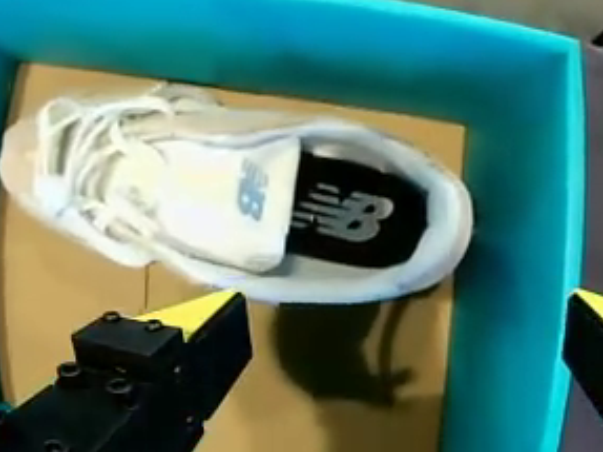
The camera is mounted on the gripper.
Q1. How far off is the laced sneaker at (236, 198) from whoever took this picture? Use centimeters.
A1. about 19.4 centimeters

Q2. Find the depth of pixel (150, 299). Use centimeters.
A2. about 29.2 centimeters

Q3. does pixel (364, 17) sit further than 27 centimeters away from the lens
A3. no

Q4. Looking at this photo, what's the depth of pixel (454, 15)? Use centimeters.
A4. about 15.2 centimeters

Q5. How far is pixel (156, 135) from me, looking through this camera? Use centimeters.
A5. about 19.7 centimeters

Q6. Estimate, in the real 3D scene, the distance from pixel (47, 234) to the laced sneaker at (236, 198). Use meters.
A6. about 0.190 meters

